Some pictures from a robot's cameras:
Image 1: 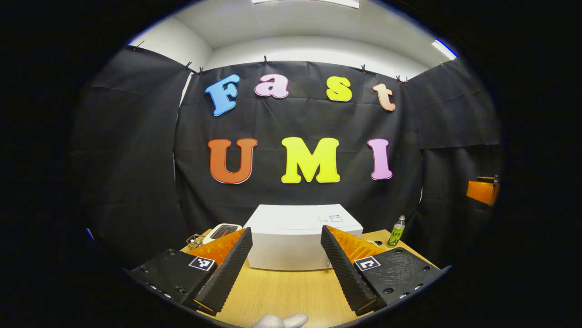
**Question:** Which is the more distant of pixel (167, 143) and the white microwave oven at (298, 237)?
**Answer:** pixel (167, 143)

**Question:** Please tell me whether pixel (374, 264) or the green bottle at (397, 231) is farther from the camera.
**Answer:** the green bottle at (397, 231)

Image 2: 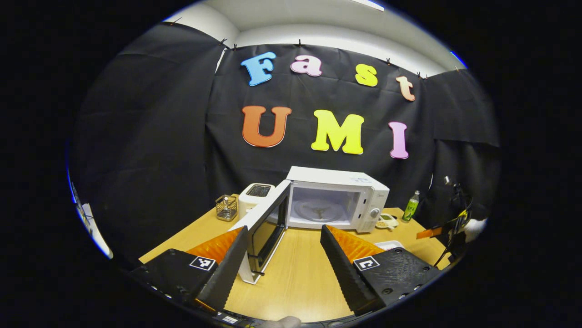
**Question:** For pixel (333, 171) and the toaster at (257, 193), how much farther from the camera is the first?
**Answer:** roughly 0.15 metres

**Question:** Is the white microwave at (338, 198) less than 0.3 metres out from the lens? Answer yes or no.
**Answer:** no

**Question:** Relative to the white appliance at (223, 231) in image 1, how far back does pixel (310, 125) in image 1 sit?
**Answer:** roughly 0.33 metres

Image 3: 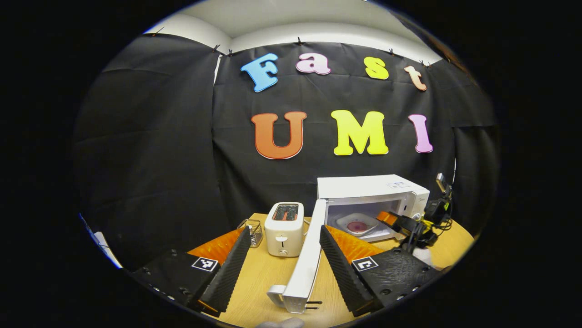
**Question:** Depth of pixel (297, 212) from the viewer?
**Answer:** roughly 0.46 metres

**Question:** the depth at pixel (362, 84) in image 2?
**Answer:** roughly 0.78 metres

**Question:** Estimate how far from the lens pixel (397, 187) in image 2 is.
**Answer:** roughly 0.81 metres

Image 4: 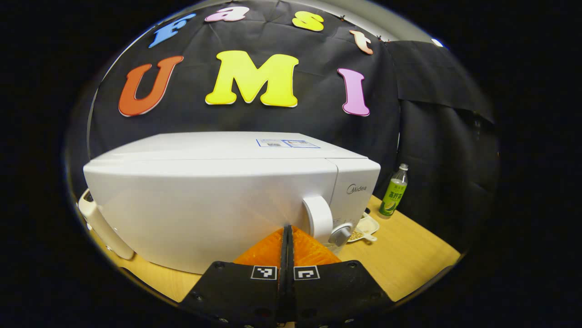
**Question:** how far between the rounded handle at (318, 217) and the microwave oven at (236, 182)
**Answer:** roughly 0.07 metres

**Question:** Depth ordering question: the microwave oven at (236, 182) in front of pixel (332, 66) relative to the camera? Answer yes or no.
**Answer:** yes

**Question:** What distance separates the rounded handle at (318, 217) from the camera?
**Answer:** roughly 0.12 metres

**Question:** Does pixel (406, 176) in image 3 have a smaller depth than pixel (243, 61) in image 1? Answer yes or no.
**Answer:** yes

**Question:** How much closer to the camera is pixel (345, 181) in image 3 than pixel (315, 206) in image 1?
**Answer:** 0.09 metres

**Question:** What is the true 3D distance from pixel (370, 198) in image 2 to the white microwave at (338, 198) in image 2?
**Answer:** roughly 0.23 metres

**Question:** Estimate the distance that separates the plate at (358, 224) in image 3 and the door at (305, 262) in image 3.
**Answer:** roughly 0.43 metres

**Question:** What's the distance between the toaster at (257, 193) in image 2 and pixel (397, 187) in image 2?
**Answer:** roughly 0.93 metres

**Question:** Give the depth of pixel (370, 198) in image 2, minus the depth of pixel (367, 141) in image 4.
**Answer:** -0.18 metres

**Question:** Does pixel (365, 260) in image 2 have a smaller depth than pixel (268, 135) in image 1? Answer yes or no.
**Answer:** yes

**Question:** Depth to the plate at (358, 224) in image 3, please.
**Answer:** roughly 0.49 metres

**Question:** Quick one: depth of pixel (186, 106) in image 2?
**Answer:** roughly 0.63 metres

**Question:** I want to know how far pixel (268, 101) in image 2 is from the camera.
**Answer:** roughly 0.81 metres

